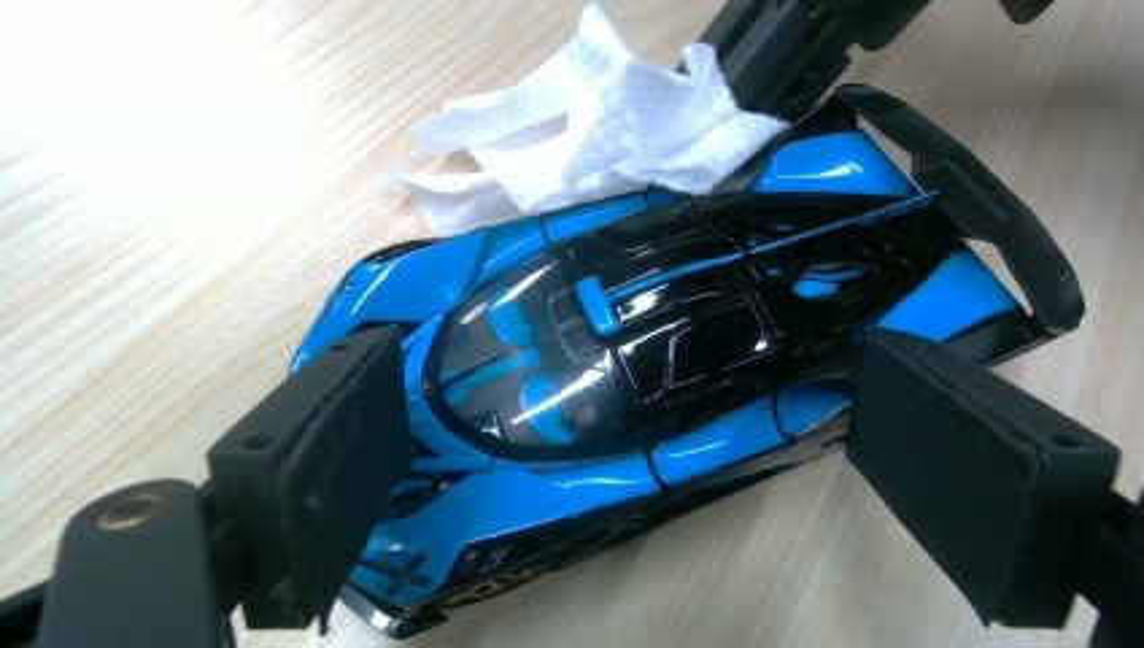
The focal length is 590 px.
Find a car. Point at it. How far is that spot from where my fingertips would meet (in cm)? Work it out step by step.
Where the fingertips would meet: pixel (622, 363), depth ≈ 11.4 cm
Car: pixel (632, 328), depth ≈ 9.1 cm
Forward = object depth - fingertip depth = 9.1 - 11.4 = -2.3 cm
Right of the fingertips ≈ 0.0 cm
Down from the fingertips ≈ -0.7 cm
Straight-line distance = √(forward² + right² + down²) = √((-2.3)² + 0.0² + (-0.7)²) = 2.4 cm
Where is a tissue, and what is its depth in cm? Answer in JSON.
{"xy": [608, 125], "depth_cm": 11.6}
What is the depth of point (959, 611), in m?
0.107
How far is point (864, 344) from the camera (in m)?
0.088
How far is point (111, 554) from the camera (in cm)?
5.1
